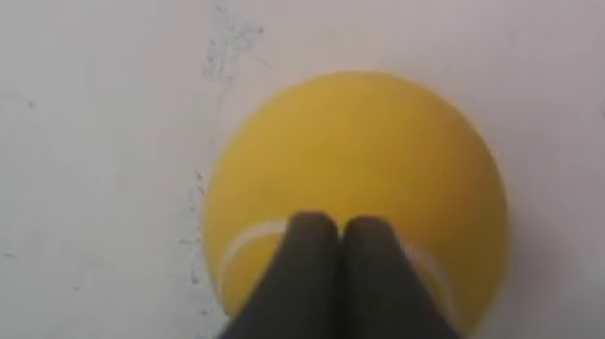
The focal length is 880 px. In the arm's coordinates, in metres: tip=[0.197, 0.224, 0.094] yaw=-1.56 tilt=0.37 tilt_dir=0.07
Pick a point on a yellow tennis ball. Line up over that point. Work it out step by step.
Yellow tennis ball: pixel (348, 145)
Going straight down, the gripper lands at: (338, 194)
Offset right in the image: about 0.002 m
Offset up in the image: about 0.016 m
Image right, in the arm's axes = (cos(yaw), sin(yaw)) = (cos(-1.56), sin(-1.56)) = (0.011, -1.000)
Image up, in the arm's axes = (-sin(yaw), cos(yaw)) = (1.000, 0.011)
Move = offset right * image right + offset up * image up = 0.002 * (0.011, -1.000) + 0.016 * (1.000, 0.011) = (0.016, -0.002) m
New position = tip + move = (0.197, 0.224) + (0.016, -0.002) = (0.213, 0.222) m
Distance to move = sqrt(0.016^2 + (-0.002)^2) = 0.016 m
Lined up already (within 0.02 m)? 0.016 < 0.02, so yes
